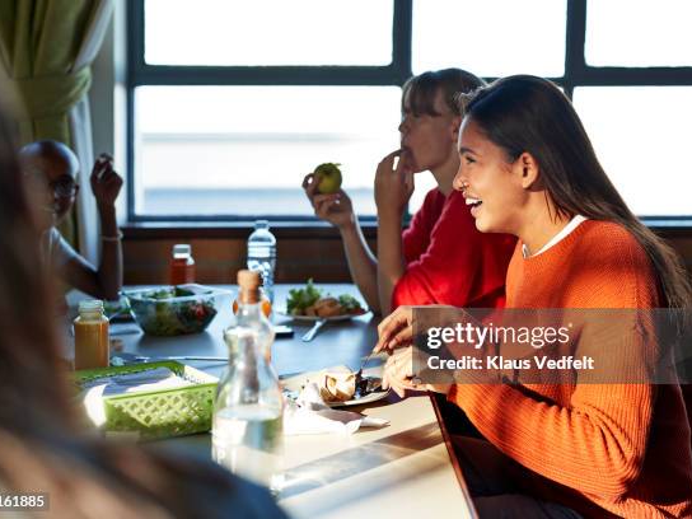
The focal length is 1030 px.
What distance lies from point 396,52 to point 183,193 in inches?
54.4

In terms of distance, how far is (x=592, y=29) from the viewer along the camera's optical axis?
387 cm

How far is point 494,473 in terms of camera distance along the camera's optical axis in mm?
1734

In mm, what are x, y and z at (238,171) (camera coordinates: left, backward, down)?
(614, -5877, -505)

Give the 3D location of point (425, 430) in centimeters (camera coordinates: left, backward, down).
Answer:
(-11, -144, 24)

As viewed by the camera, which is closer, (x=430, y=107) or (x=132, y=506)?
(x=132, y=506)

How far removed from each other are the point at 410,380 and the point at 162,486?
1092mm

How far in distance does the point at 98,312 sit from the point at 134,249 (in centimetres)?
210

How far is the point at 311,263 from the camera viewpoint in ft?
12.4

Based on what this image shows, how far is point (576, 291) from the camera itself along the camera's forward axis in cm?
152

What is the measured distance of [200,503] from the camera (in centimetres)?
47

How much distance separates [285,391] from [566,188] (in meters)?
0.55

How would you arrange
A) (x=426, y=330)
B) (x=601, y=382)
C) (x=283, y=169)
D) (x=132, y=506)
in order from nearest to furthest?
(x=132, y=506)
(x=601, y=382)
(x=426, y=330)
(x=283, y=169)

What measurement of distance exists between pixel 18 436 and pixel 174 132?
3629 mm

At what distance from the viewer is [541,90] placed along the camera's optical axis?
5.45 ft

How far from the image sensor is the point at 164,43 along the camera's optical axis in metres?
3.88

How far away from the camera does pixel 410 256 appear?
2.84 m

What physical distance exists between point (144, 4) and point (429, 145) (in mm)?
1810

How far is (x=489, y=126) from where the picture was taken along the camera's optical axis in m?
1.72

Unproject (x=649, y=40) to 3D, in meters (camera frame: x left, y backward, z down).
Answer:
(-1.16, -3.94, -0.84)

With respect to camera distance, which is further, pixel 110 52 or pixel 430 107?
pixel 110 52

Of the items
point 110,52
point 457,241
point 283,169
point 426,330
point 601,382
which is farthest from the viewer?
point 283,169
